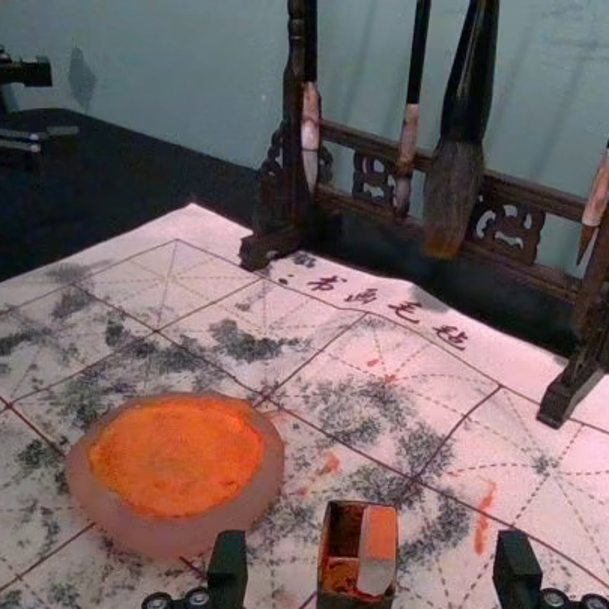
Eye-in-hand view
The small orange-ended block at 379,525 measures 1.1 centimeters across.
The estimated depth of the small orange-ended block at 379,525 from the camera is 18.3 centimeters.
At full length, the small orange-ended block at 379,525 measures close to 2.8 centimeters.
